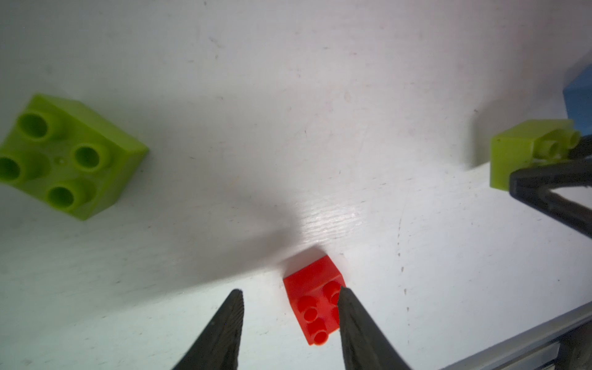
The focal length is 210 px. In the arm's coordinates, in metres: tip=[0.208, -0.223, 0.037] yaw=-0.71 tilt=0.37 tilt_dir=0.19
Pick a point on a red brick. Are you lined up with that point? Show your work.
Red brick: pixel (307, 285)
Going straight down, the gripper lands at: (281, 262)
Error right in the image ~ 0.012 m
Error up in the image ~ -0.007 m
Image right, in the arm's axes = (cos(yaw), sin(yaw)) = (cos(-0.71), sin(-0.71)) = (0.758, -0.652)
Image up, in the arm's axes = (-sin(yaw), cos(yaw)) = (0.652, 0.758)
Move = error right * image right + error up * image up = 0.012 * (0.758, -0.652) + (-0.007) * (0.652, 0.758) = (0.005, -0.013) m
Target = tip + move = (0.208, -0.223) + (0.005, -0.013) = (0.213, -0.236) m
Length of the move = sqrt(0.005**2 + (-0.013)**2) = 0.014 m
Lined up (within 0.02 m)? 0.014 < 0.02, so yes
